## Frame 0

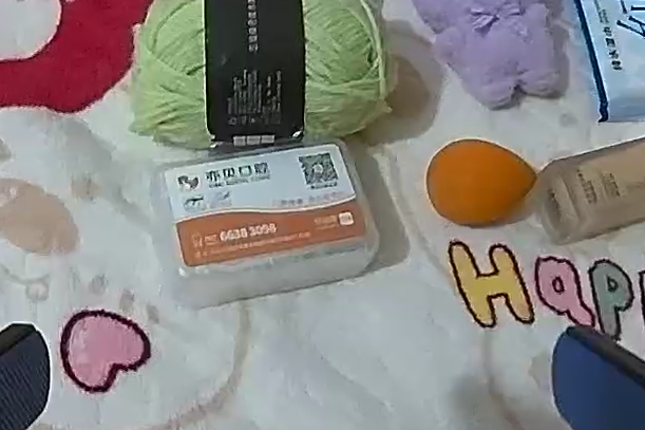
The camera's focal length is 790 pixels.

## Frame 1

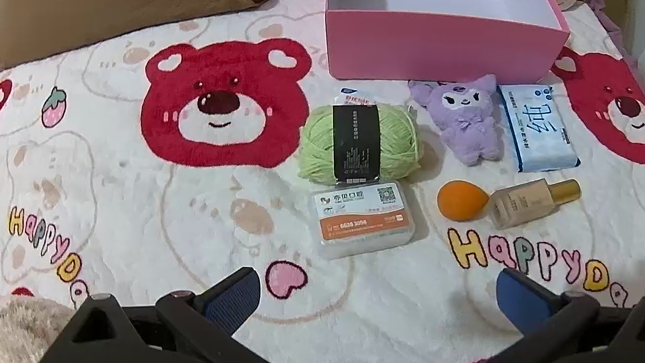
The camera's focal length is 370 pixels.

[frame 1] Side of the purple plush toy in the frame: right.
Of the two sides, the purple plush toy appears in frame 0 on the right.
